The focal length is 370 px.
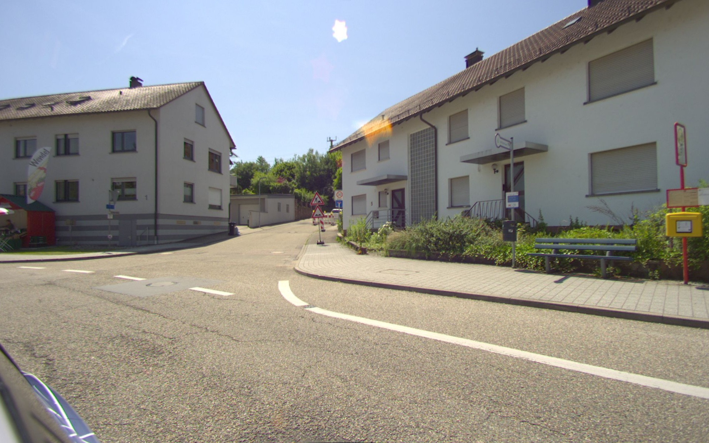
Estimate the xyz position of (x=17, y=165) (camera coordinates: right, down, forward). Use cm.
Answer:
(-2076, -332, 2308)

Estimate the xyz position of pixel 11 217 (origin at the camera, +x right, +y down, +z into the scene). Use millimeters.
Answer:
(-20668, -187, 22565)

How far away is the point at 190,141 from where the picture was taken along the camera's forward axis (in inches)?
966

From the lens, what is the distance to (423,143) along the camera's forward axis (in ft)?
59.3

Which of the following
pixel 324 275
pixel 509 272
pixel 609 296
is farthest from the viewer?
pixel 324 275

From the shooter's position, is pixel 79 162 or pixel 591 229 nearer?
pixel 591 229

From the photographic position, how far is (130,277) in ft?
34.6

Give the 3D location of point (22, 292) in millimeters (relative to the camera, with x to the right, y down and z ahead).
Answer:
(-7577, 1631, 8543)

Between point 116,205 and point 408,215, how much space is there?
56.3 feet

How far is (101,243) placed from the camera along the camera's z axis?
21928 mm

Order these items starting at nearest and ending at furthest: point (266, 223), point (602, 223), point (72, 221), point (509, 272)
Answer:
1. point (509, 272)
2. point (602, 223)
3. point (72, 221)
4. point (266, 223)

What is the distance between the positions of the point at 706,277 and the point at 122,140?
85.1 feet

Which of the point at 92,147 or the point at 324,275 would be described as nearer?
the point at 324,275

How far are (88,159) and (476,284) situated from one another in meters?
24.0

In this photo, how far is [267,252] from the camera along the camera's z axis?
18.6 m

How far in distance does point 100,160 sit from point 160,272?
1492 centimetres

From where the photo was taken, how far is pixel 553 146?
39.8 ft

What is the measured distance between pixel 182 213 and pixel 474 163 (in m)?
18.0

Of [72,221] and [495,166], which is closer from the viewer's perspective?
[495,166]

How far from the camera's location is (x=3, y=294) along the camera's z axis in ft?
27.0

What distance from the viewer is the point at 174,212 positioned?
22673 millimetres

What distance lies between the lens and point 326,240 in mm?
24057

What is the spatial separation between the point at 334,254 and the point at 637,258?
431 inches
